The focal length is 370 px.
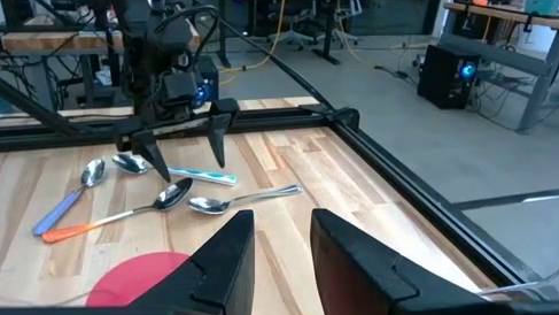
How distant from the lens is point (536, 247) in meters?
1.853

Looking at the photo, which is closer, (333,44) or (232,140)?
(232,140)

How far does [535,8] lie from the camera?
307.8 cm

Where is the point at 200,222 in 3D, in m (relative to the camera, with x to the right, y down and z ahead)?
(-0.106, 0.087, 0.493)

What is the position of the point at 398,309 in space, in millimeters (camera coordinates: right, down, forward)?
(18, 23, 58)

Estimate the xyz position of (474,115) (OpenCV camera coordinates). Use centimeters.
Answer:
(170.9, -36.6, 340.5)

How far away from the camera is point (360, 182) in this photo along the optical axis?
2.017ft

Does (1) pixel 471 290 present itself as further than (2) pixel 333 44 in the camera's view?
No

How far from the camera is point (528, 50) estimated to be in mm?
3254

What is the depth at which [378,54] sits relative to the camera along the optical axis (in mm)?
5011

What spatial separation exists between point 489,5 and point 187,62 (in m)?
3.711

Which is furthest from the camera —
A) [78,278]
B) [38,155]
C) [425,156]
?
[425,156]

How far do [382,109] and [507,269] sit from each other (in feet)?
10.138

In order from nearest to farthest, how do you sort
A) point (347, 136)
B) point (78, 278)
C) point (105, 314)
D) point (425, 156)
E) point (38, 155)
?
point (105, 314)
point (78, 278)
point (38, 155)
point (347, 136)
point (425, 156)

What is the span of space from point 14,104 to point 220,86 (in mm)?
3004

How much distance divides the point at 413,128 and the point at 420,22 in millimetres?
3077

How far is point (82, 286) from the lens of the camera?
38.0cm

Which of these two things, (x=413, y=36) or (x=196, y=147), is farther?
(x=413, y=36)

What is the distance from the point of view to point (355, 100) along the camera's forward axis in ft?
11.630

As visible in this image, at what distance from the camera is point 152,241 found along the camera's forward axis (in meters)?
0.451

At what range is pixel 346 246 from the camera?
8.1 cm

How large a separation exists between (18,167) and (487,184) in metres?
2.466

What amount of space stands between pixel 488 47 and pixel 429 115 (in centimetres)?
79.8
